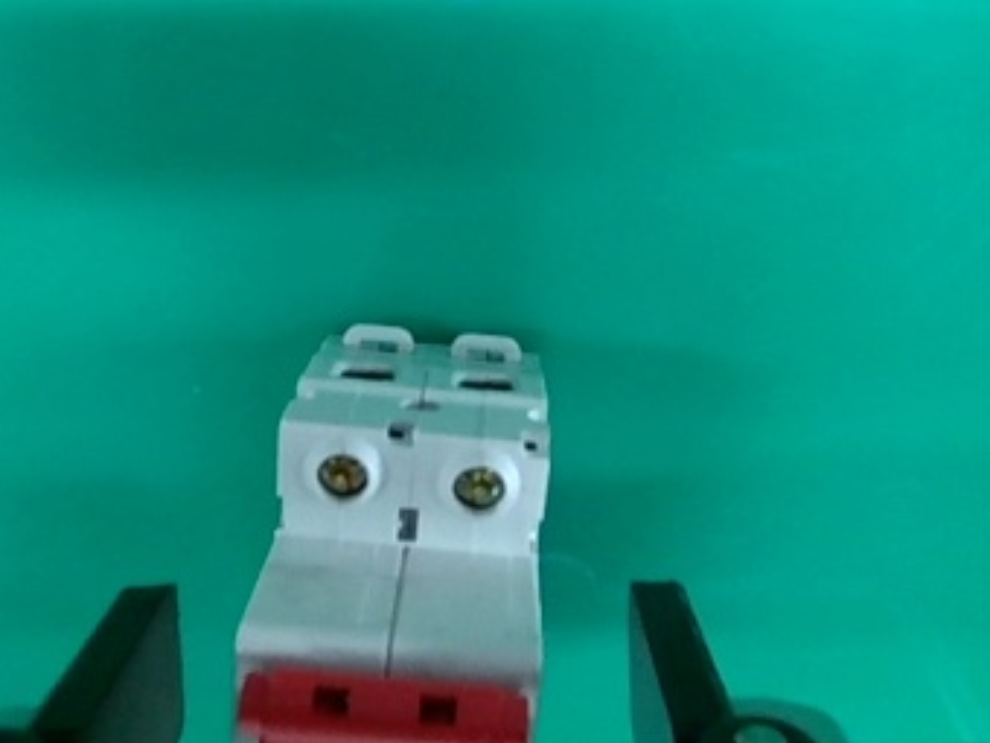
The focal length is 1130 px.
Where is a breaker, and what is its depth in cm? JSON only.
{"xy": [403, 639], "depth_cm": 13.3}
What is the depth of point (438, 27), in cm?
17.6
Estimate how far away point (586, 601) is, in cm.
19.8
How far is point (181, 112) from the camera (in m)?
0.180
